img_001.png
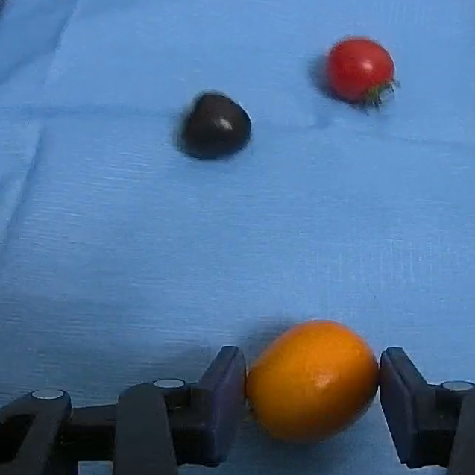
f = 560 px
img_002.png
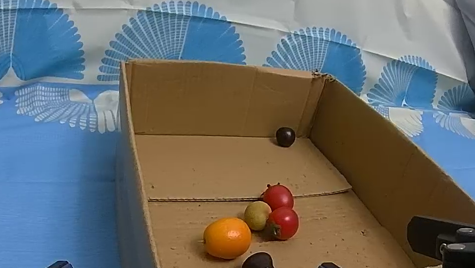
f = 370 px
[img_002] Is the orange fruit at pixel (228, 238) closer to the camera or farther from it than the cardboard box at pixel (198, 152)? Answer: closer
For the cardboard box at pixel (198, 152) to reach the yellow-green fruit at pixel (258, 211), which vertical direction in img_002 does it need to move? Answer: down
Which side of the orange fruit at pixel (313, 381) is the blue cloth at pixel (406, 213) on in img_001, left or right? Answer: right
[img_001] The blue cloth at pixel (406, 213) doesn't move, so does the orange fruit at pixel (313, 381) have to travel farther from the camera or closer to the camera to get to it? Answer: farther
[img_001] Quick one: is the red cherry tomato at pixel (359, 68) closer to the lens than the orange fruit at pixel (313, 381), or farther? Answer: farther
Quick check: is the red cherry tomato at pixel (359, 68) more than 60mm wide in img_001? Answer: no
